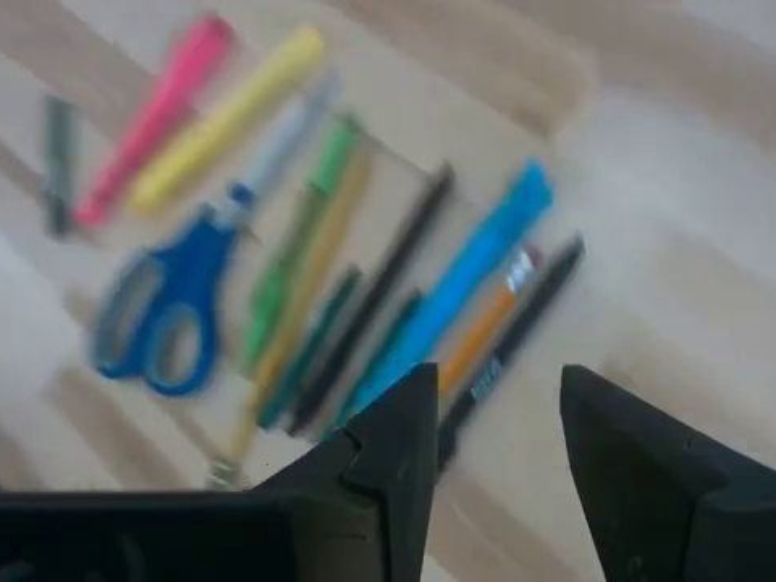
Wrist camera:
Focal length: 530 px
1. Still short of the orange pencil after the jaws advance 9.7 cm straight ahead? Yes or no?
Yes.
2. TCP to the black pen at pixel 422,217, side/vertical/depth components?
Left 2.4 cm; up 0.3 cm; forward 14.9 cm.
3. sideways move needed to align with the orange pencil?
Right 2.0 cm.
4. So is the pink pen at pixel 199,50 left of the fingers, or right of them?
Left.
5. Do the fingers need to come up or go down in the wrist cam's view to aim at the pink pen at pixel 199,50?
Up.
